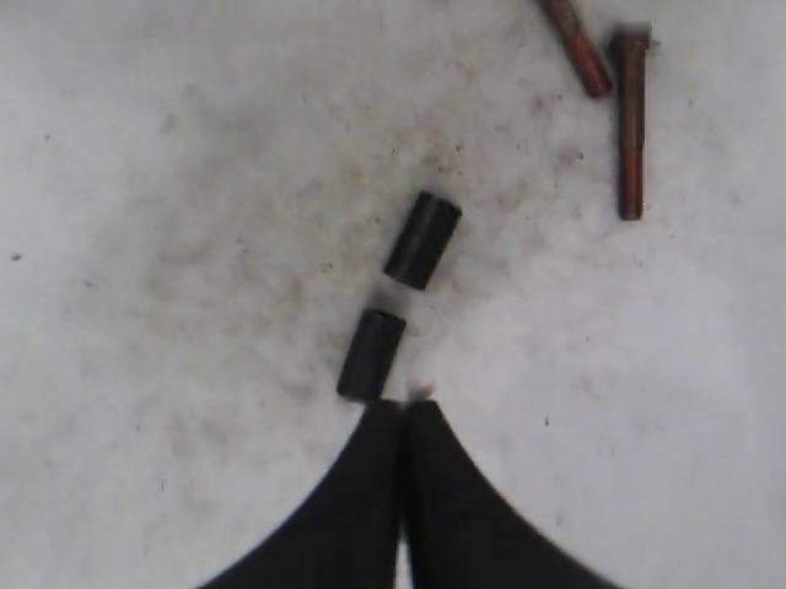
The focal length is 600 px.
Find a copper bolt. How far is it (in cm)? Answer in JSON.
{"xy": [631, 39], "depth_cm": 23.7}
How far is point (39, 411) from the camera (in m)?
0.212
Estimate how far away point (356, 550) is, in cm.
6.7
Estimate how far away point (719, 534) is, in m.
0.278
